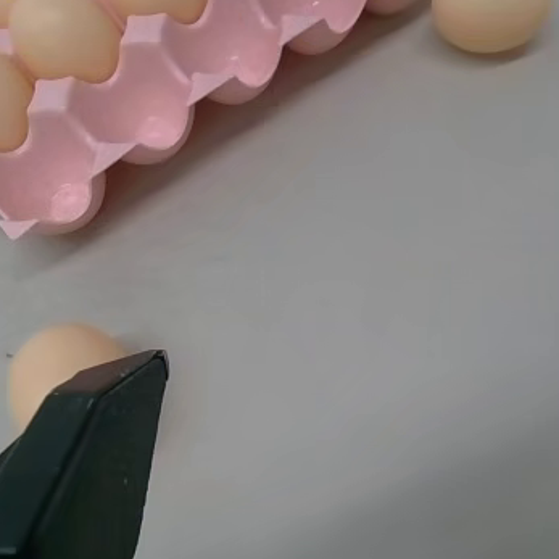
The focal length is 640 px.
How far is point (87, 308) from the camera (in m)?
0.236
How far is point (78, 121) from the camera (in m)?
0.243
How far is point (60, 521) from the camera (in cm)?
6.2
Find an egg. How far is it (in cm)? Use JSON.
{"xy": [493, 0], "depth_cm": 24.6}
